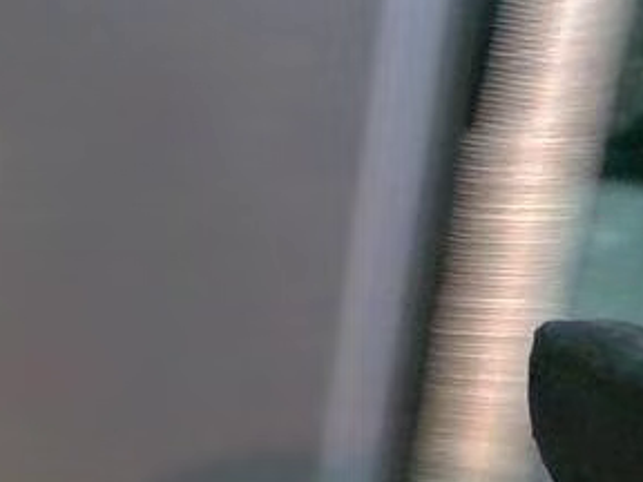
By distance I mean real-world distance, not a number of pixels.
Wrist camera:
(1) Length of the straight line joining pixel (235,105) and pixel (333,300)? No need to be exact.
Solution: My estimate is 5 cm.
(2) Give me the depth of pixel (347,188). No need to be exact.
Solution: Looks like 19 cm.
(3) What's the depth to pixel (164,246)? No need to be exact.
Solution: The camera is 19 cm from pixel (164,246).
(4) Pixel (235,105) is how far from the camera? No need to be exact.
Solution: The camera is 18 cm from pixel (235,105).
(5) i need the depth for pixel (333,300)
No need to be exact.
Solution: 19 cm from the camera.
